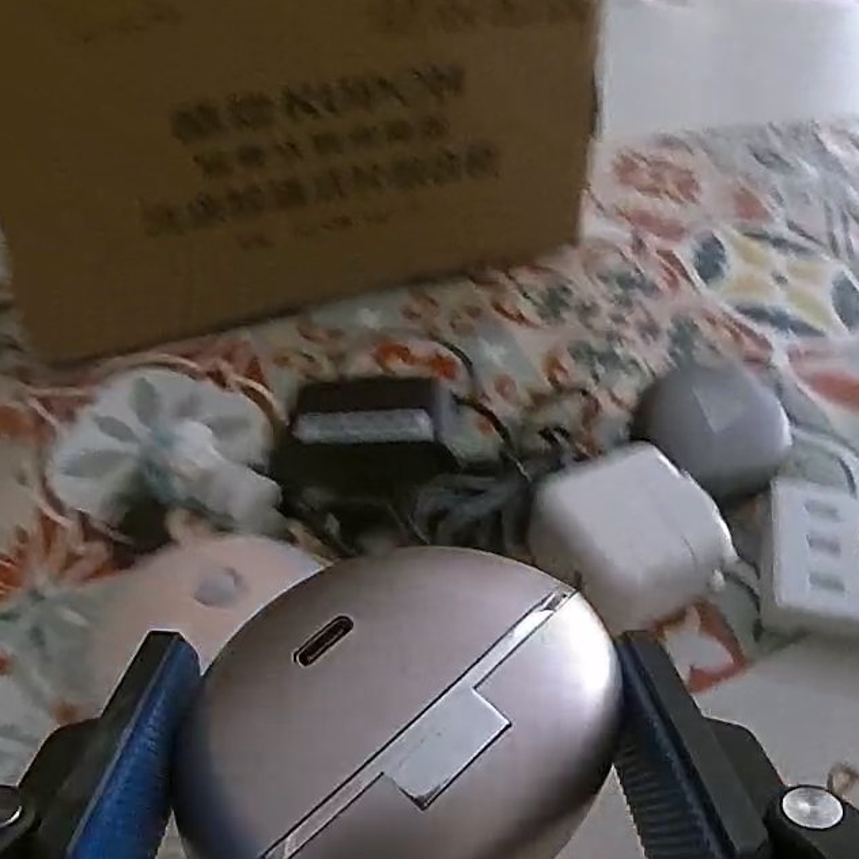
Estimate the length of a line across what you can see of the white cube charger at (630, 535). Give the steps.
True size ≈ 5.3 cm
Edge pixels: (559, 471), (698, 597)
Apparent size = √((698 - 559)² + (597 - 471)²) = 188 px
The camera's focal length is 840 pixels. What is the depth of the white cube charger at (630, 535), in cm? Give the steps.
Distance = focal length · true size / apparent size = 840 · 5.3 / 188 = 23.7 cm
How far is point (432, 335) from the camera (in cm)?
32.1
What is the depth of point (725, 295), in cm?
34.1
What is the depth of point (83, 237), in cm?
27.1
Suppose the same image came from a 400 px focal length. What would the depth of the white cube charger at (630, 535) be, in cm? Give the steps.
Distance = focal length · true size / apparent size = 400 · 5.3 / 188 = 11.3 cm
